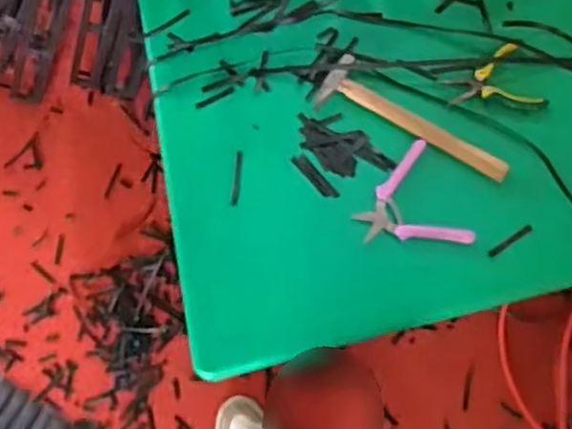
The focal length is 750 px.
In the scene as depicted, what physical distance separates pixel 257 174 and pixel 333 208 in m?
0.11

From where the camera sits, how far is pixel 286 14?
3.458ft

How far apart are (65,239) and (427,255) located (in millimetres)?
786

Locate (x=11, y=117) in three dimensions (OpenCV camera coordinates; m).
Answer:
(-0.542, -0.200, 1.535)

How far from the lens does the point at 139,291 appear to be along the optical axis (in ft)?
4.69

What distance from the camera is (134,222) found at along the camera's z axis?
4.823ft

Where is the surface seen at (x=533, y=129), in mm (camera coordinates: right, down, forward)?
(328, -112, 963)

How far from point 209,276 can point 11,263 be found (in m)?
0.64

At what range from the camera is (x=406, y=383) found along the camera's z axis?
1326 mm

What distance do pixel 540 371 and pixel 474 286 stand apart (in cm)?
45.5

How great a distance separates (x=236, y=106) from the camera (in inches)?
40.33

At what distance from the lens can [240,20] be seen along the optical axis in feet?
3.47

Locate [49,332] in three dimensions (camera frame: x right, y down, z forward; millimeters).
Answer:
(-415, 201, 1428)

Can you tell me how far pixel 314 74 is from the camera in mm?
1020

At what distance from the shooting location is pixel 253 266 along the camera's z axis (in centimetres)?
97.3

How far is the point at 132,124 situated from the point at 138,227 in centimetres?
20.5

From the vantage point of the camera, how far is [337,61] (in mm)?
1006
